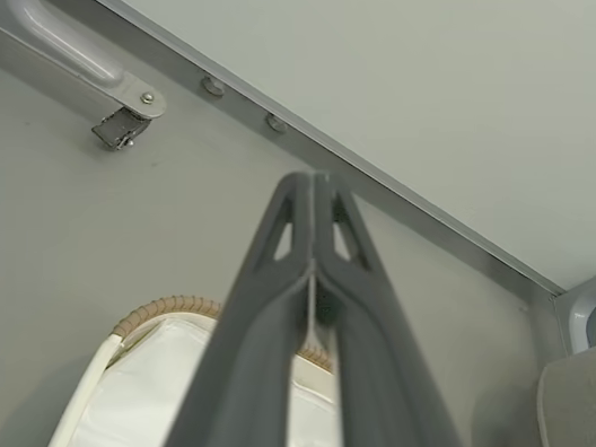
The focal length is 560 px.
In this picture, how far from the camera is the spot at column 316, row 23?
around 635 mm
Along the viewing direction, how far away is the spot at column 123, row 47?
around 734 mm
From where the camera stands, is the spot at column 318, row 12 or the spot at column 3, row 274 closer?
the spot at column 3, row 274
Quick check: how far is the spot at column 528, row 191 from the spot at column 359, row 110?
around 275 mm
I want to know how far the spot at column 544, row 148 is from the spot at column 316, row 23.
around 346 mm
The spot at column 528, row 191 is how far from the camera?
around 780 mm
Estimate the camera's range to the spot at column 359, row 110.
around 720 mm
Guess how far the spot at column 544, row 148 is from the lens.
around 720 mm
